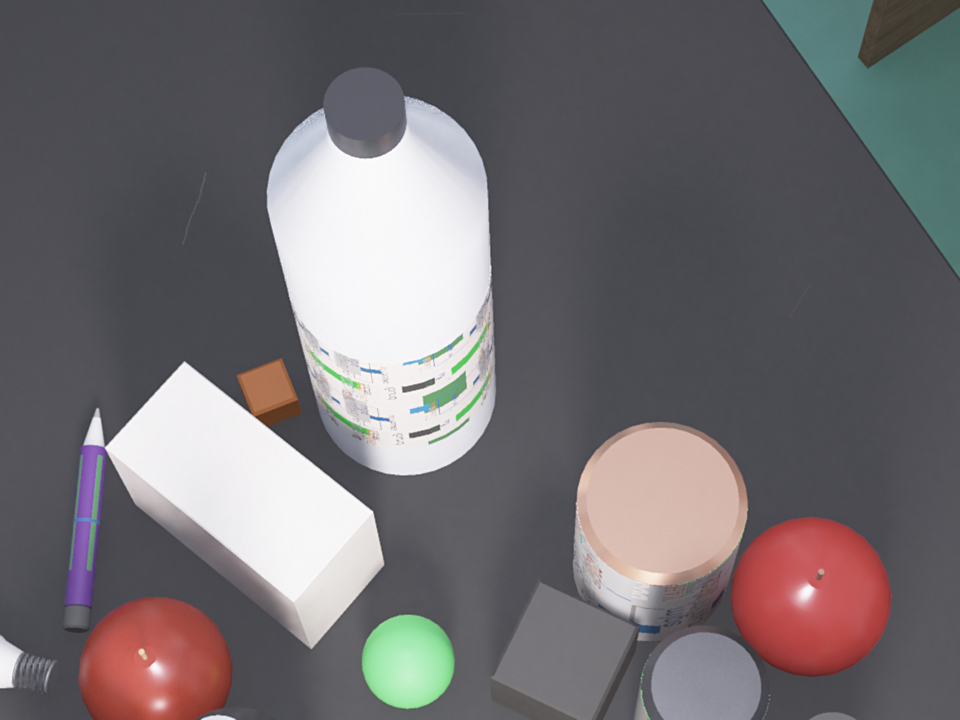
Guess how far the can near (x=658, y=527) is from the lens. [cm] 101.9 centimeters
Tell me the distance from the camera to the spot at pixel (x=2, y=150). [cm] 121.1 centimeters
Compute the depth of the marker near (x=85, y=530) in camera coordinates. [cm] 112.6 centimeters
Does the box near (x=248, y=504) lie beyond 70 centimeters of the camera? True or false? true
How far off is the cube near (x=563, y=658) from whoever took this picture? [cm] 106.1 centimeters
